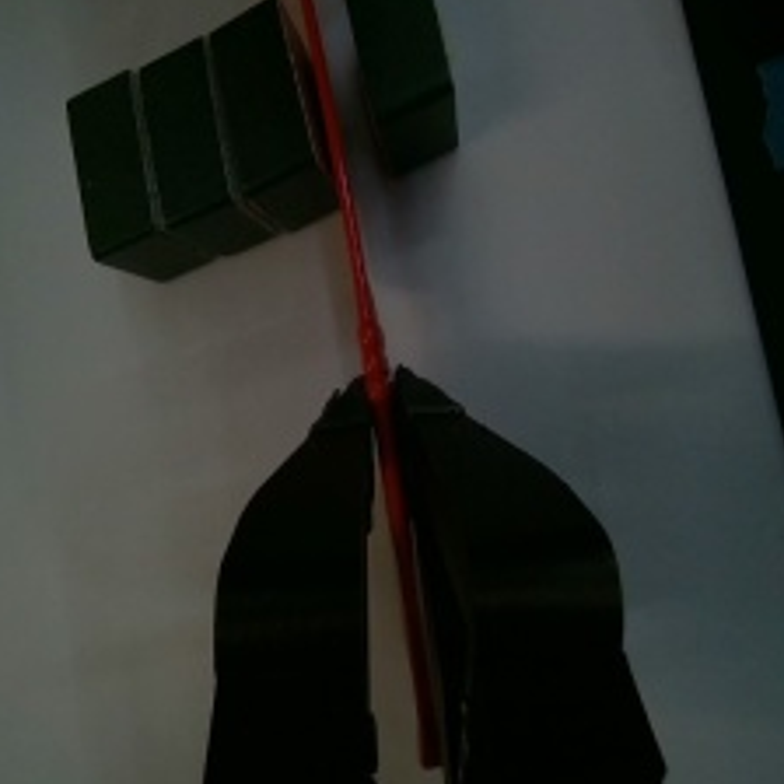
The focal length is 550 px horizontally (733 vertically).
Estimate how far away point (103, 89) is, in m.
0.156
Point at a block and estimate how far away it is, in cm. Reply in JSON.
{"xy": [404, 75], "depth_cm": 13.9}
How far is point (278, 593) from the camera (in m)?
0.071
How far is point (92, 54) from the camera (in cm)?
20.3
